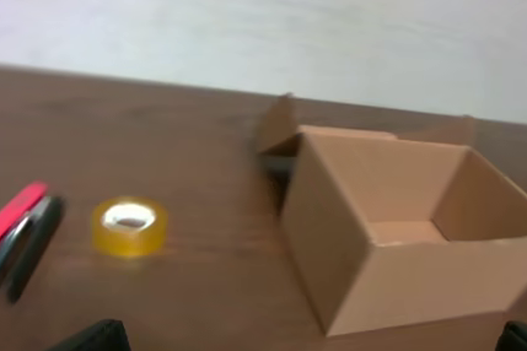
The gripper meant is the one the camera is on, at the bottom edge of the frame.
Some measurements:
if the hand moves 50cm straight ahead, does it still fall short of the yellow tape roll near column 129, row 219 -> no
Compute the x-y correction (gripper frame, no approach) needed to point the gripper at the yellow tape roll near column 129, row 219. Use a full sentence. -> To line the gripper up with the yellow tape roll near column 129, row 219 in its own frame, it should move 14.8cm left and 8.5cm down.
